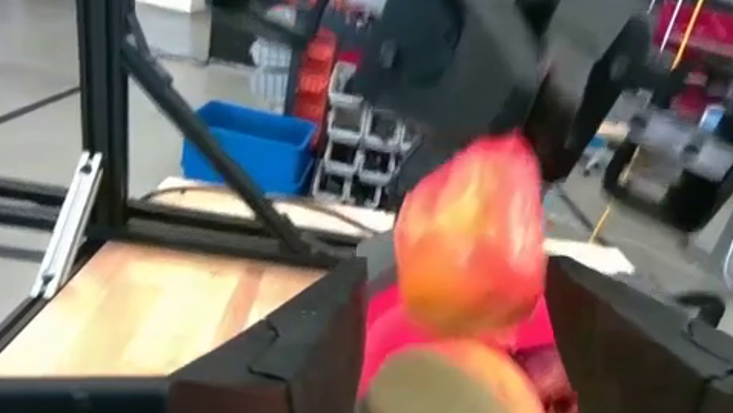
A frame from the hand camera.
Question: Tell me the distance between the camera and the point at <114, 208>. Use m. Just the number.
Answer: 0.60

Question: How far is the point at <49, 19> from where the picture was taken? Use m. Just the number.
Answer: 5.01

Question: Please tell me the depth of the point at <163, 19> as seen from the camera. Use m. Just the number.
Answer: 5.25

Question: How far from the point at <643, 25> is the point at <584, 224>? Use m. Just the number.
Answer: 3.29

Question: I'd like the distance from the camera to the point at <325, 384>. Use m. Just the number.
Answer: 0.07

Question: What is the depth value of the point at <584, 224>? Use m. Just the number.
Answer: 3.12

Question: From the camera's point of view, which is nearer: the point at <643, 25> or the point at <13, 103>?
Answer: point at <643, 25>

